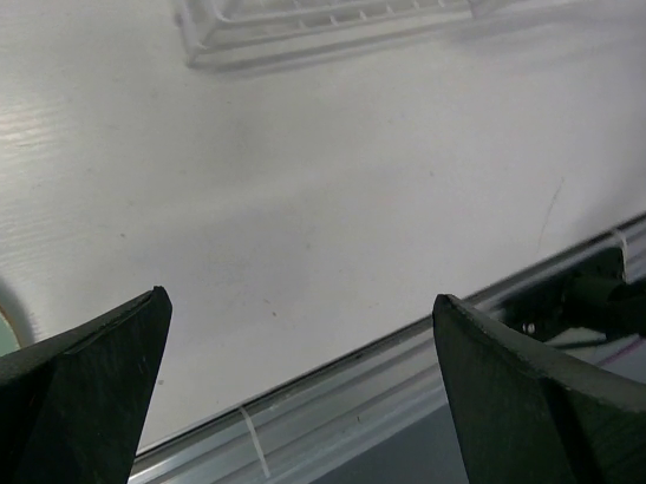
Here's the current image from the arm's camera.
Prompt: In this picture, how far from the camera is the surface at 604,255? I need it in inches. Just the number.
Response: 23

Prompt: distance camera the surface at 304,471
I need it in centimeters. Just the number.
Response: 42

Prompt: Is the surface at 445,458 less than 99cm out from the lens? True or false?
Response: True.

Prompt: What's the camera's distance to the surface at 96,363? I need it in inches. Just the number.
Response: 4

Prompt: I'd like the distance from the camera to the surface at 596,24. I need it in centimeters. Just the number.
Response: 53

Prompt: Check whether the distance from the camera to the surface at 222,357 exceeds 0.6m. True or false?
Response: False.

